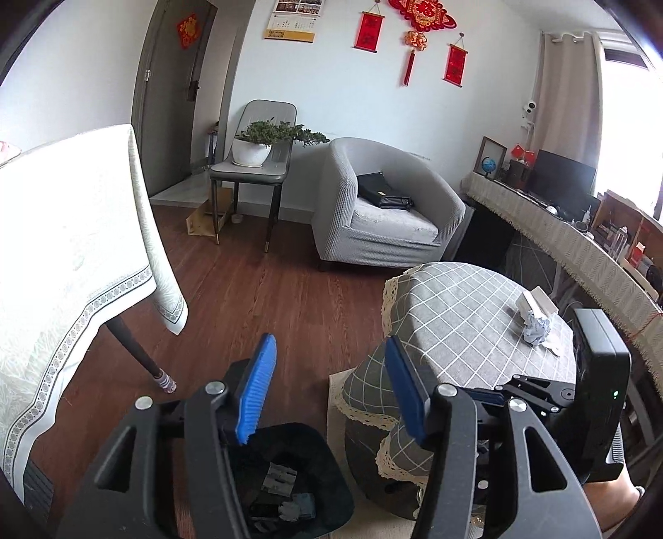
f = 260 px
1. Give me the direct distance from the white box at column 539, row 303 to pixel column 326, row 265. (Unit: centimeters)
106.8
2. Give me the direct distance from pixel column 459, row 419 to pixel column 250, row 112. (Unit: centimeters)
168.5
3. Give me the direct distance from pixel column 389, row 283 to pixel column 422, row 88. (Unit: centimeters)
152.8
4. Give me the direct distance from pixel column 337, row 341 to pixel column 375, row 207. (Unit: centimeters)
68.3
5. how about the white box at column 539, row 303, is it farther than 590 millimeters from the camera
no
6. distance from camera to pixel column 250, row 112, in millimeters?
1281
